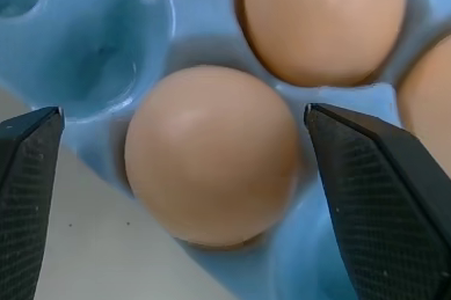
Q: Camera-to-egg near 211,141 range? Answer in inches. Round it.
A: 3 inches
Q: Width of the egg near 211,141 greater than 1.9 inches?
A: no
